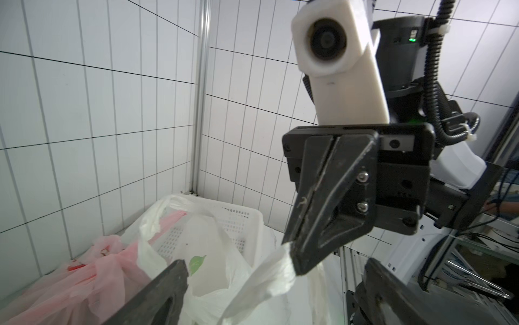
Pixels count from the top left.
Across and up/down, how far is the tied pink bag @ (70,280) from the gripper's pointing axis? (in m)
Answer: 0.277 to the left; 0.165 down
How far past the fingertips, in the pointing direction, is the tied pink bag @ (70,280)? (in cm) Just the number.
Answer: 9.6
